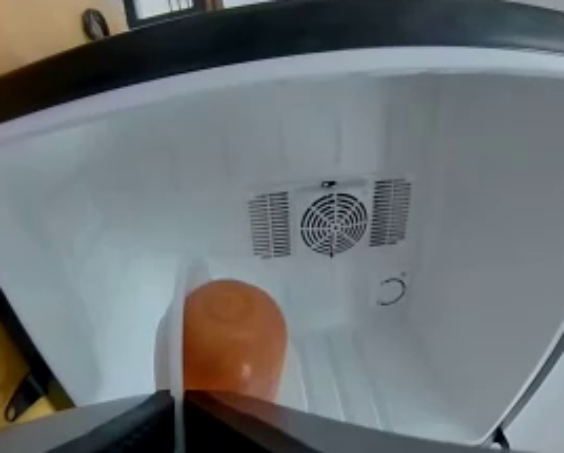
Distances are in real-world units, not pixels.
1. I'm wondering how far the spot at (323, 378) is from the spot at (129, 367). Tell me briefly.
Somewhere around 24.2 cm.
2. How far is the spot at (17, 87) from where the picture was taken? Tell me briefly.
Close to 9.9 cm.
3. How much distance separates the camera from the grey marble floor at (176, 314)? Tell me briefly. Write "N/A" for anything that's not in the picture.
N/A
